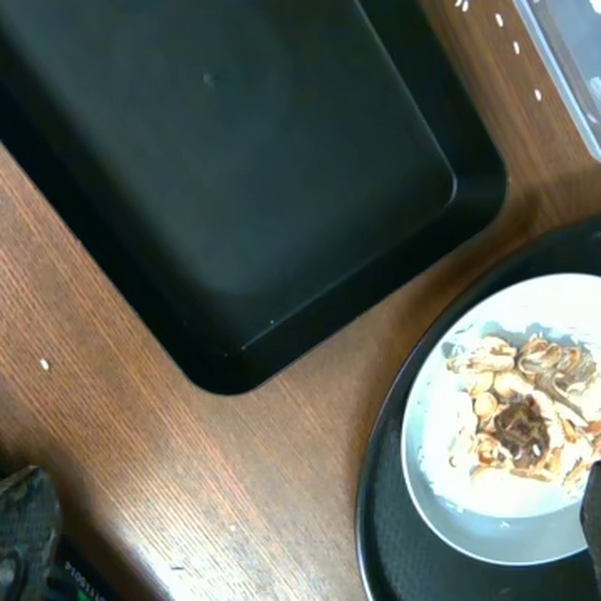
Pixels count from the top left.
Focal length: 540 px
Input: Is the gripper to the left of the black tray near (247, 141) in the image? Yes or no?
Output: no
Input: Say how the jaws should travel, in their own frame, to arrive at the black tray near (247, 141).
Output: left: 4.1 centimeters, up: 2.3 centimeters, forward: 22.0 centimeters
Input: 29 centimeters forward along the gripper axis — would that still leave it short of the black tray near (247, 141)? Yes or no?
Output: no
